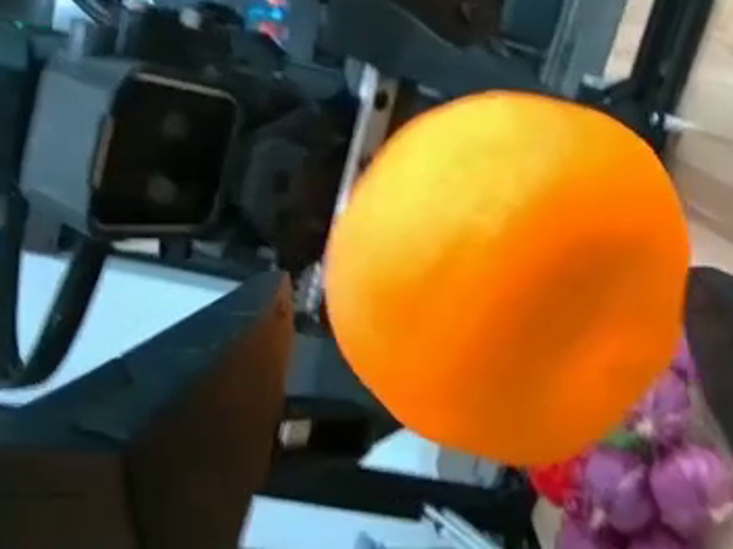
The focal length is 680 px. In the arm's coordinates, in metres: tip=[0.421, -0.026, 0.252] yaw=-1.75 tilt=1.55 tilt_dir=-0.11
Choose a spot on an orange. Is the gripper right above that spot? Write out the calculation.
Orange: pixel (506, 264)
Spot straight below the gripper: right of the image
Error right in the image ≈ -0.002 m
Error up in the image ≈ 0.014 m
Image right, in the arm's axes = (cos(yaw), sin(yaw)) = (cos(-1.75), sin(-1.75)) = (-0.178, -0.984)
Image up, in the arm's axes = (-sin(yaw), cos(yaw)) = (0.984, -0.178)
Move = error right · image right + error up · image up = -0.002 · (-0.178, -0.984) + 0.014 · (0.984, -0.178) = (0.014, -0.001) m
Goal = tip + move = (0.421, -0.026) + (0.014, -0.001) = (0.435, -0.027) m
Length of the move = √(0.014² + (-0.001)²) = 0.014 m
Lined up (within 0.02 m)? 0.014 < 0.02, so yes
